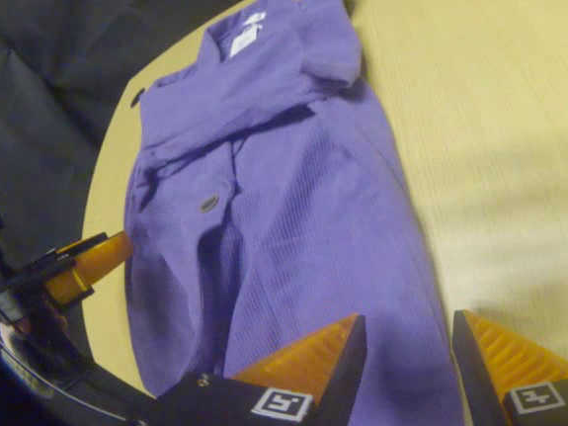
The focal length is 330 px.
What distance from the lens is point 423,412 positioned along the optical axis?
143 millimetres

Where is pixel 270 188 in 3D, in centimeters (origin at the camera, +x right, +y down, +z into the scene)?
(-1.2, -2.3, 26.7)

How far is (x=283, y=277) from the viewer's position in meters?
0.226

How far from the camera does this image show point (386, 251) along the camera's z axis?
0.187 m

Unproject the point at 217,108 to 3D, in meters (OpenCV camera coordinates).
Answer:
(-0.086, -0.133, 0.357)

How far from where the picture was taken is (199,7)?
0.567 m

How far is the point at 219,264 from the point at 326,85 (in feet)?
0.597

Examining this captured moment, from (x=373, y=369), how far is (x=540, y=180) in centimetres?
17.2

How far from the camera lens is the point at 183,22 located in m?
0.610

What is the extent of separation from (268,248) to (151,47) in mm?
762

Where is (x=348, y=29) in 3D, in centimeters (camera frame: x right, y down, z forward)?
(4.5, -18.8, 24.1)

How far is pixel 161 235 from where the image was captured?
1.087 ft

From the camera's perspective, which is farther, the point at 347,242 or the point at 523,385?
the point at 347,242

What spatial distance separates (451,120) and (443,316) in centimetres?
15.9

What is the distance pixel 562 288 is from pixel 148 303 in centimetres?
34.1

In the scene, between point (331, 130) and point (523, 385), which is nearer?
point (523, 385)

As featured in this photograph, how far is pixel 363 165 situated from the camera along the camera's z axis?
0.207 meters

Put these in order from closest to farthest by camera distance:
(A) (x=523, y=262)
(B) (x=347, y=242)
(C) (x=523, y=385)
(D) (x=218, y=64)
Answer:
(C) (x=523, y=385) → (A) (x=523, y=262) → (B) (x=347, y=242) → (D) (x=218, y=64)

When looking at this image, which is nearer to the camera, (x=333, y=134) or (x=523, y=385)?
(x=523, y=385)

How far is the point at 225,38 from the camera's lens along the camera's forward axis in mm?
454

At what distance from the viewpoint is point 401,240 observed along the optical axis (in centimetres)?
18.1

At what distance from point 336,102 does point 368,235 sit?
0.127 meters

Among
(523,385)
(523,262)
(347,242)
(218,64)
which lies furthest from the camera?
(218,64)
